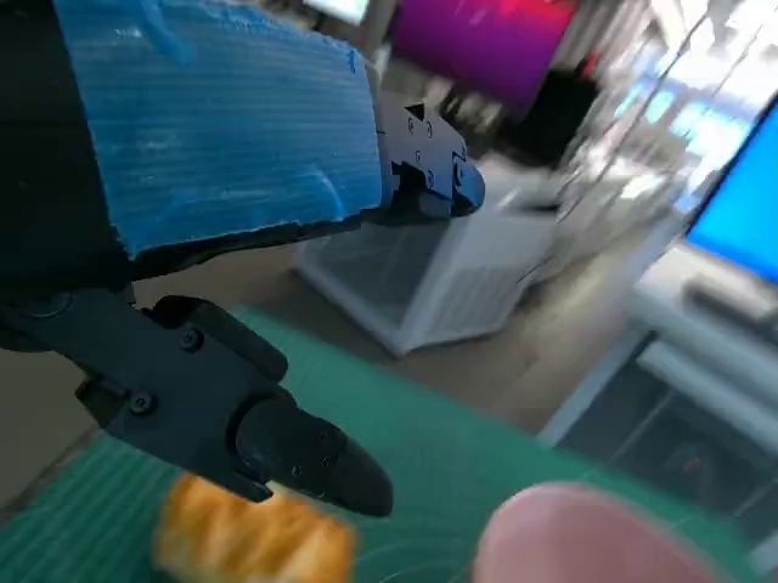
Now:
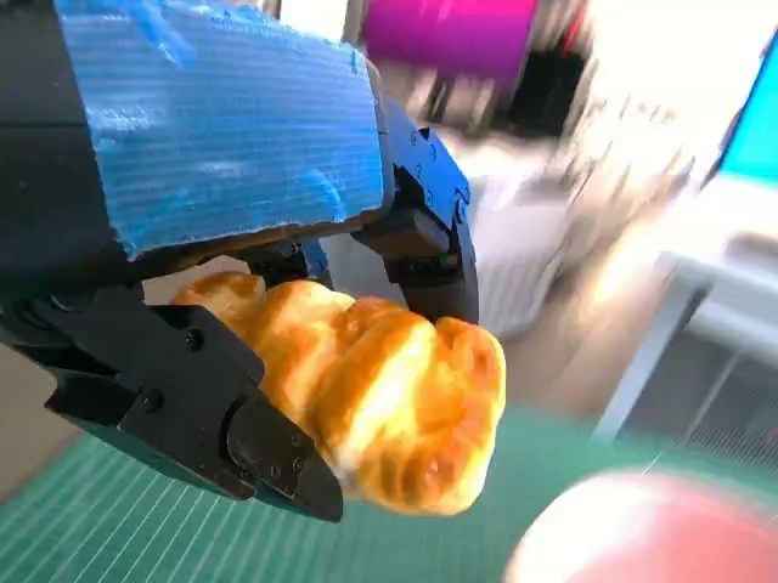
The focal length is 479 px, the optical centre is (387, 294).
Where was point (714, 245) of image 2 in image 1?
[673, 289]
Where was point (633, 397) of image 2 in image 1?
[579, 413]
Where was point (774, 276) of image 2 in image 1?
[718, 329]
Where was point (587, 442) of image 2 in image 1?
[536, 452]
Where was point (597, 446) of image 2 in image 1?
[544, 456]
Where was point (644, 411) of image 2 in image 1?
[586, 426]
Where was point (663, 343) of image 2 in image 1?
[613, 369]
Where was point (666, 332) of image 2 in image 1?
[618, 360]
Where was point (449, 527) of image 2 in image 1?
[421, 504]
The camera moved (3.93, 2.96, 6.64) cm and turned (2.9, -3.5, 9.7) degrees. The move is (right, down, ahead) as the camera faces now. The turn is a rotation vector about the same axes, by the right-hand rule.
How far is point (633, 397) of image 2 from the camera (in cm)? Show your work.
Same point in image 1: (579, 413)
Lens distortion: small
Corrected for the turn = (579, 413) rotated by (-2.9, 3.5, -9.7) degrees = (637, 405)
Disparity in y = 405 - 397 = 8 px, too small to triangulate
Depth ~ 104.1 cm
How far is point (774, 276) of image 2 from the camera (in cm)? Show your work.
Same point in image 1: (718, 329)
Lens distortion: small
Corrected for the turn = (718, 329) rotated by (-2.9, 3.5, -9.7) degrees = (767, 294)
Disparity in y = 294 - 276 = 18 px
Pixels from centre = 294 - 294 = 0 px
Depth = (focal length * move down - pixels from centre * move ahead) / disparity = (479 * 2.96 - 0 * 6.64) / 18 = (1417.84 - 0) / 18 = 1417.84 / 18 = 78.8 cm
